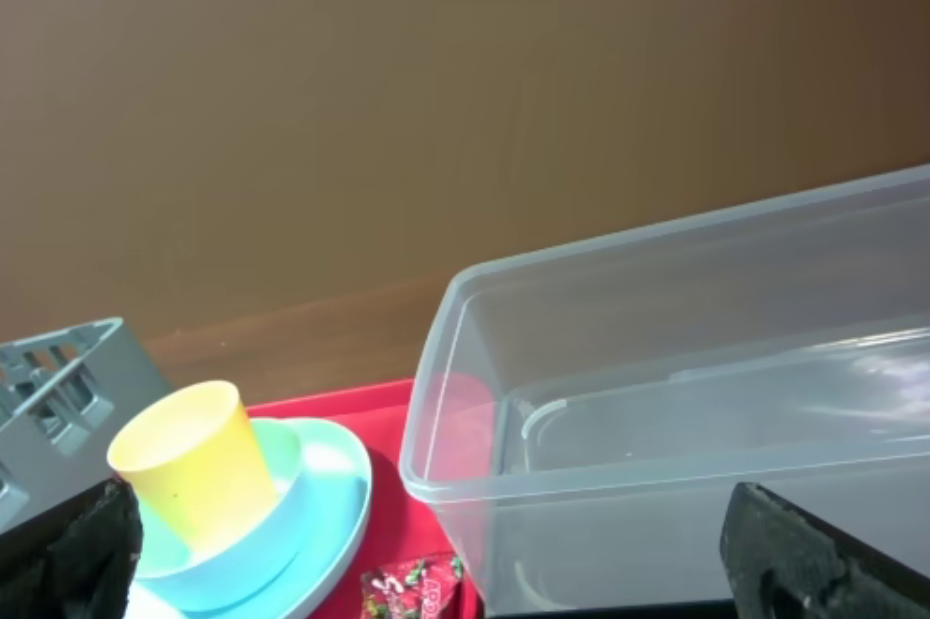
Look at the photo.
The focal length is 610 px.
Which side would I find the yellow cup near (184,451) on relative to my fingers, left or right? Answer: I'm going with left.
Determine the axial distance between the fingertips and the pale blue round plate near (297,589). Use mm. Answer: About 144 millimetres along the axis.
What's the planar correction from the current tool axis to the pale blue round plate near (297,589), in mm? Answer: It's 69 millimetres to the left and 197 millimetres down.
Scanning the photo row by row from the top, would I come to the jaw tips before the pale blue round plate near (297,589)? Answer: Yes.
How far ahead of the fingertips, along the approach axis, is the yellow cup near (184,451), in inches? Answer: 7.0 inches.
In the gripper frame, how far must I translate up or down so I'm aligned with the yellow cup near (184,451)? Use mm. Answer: The gripper's vertical error to the yellow cup near (184,451), expressed in its own frame, is 137 millimetres down.
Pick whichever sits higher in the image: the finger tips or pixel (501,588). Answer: The finger tips are higher in the image.
